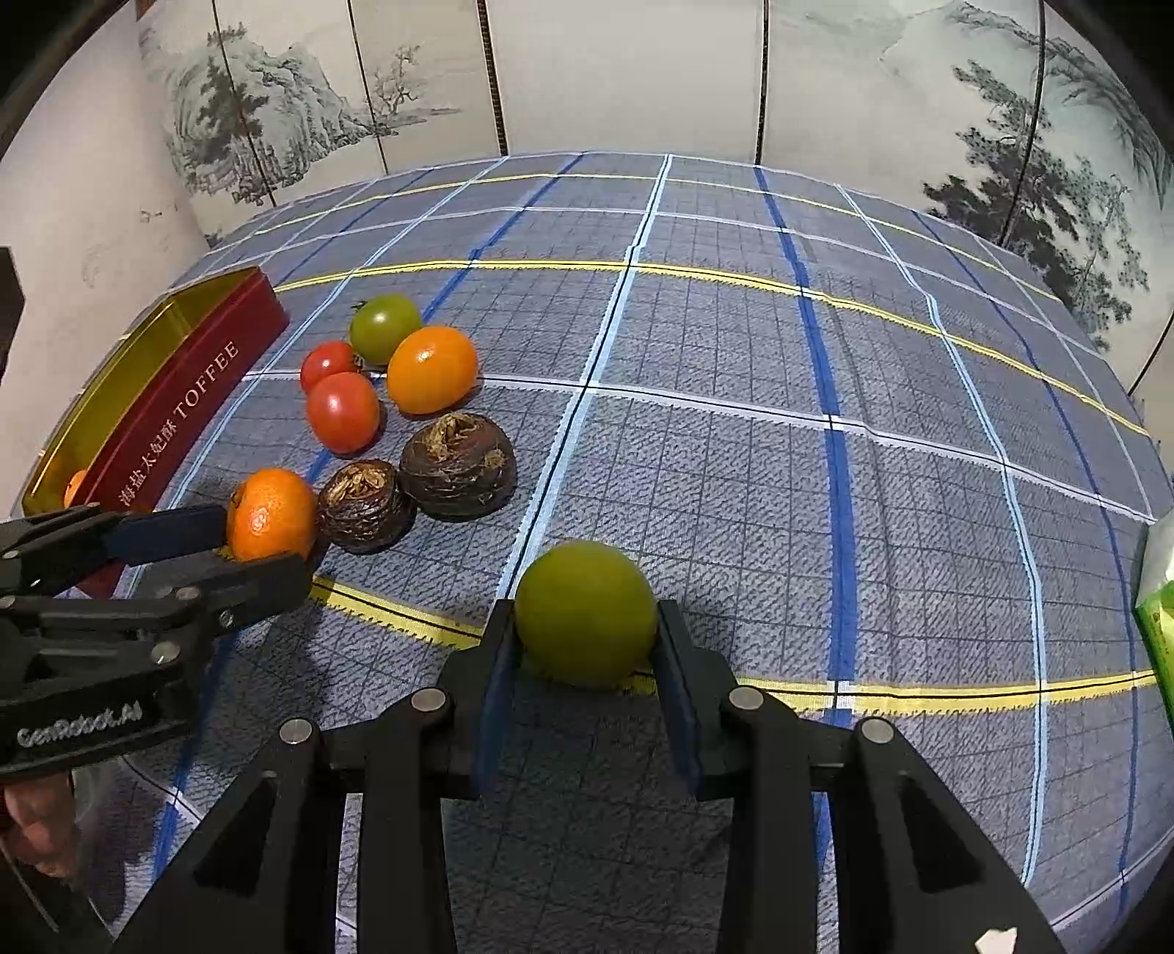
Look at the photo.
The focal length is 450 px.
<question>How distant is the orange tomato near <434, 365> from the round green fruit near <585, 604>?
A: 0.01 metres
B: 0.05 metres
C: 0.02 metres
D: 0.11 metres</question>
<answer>D</answer>
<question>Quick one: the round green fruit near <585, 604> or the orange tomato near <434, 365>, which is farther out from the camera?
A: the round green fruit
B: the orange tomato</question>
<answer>B</answer>
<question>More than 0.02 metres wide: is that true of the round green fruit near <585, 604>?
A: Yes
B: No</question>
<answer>A</answer>
